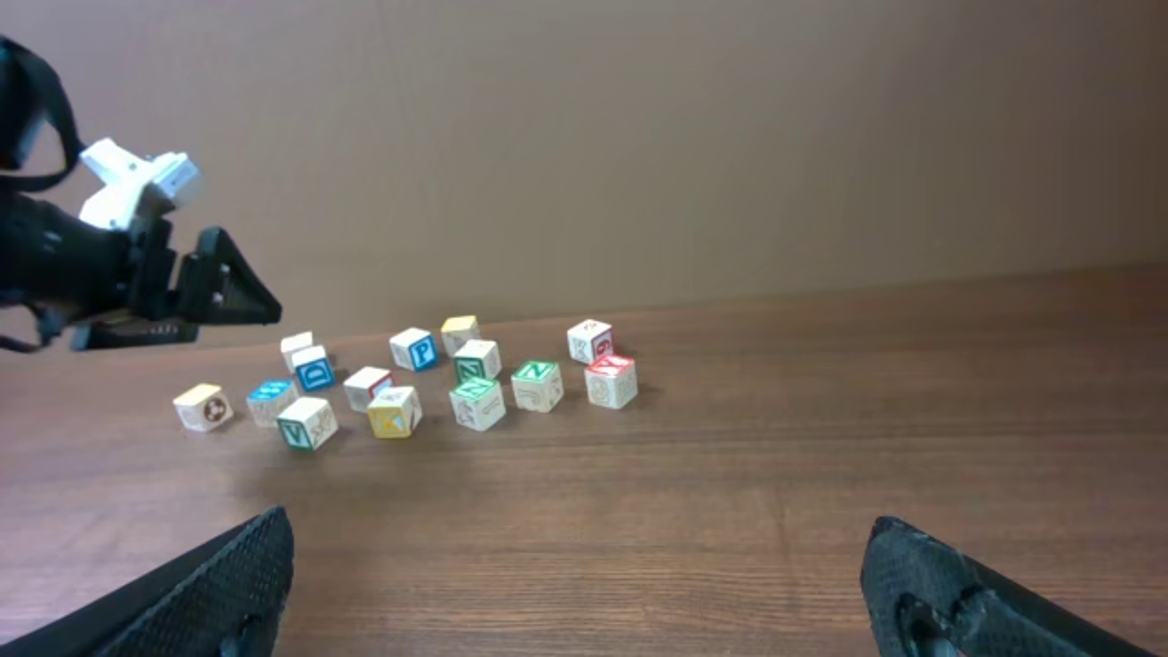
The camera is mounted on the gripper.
Prompt: When swapping the blue-faced cube at 411,345 and the white cube at 201,404, which object travels toward the right of the frame: the blue-faced cube at 411,345 or the white cube at 201,404?
Response: The white cube

Prompt: Is pulling the pale cube at 477,398 to the right in the photo a way to move it away from the white cube at 201,404?
Response: Yes

